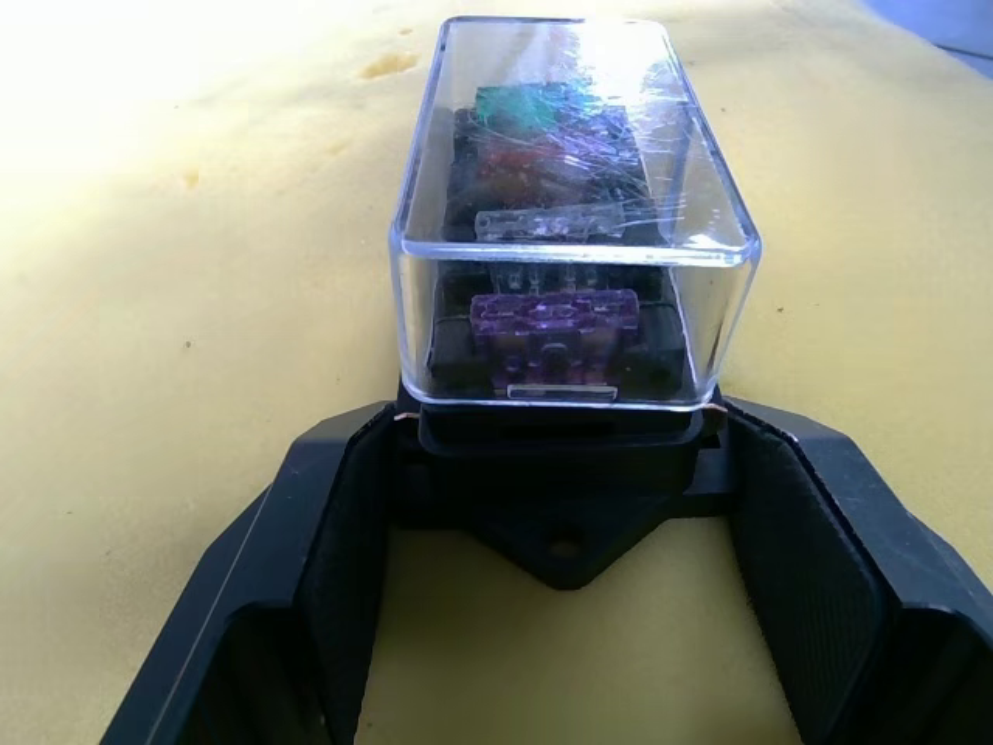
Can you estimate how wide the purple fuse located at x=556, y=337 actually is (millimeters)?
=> About 11 millimeters, judging by the image.
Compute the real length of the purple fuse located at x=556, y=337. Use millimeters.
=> I'd guess 19 millimeters.
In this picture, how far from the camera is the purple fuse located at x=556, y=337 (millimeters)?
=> Looks like 74 millimeters.
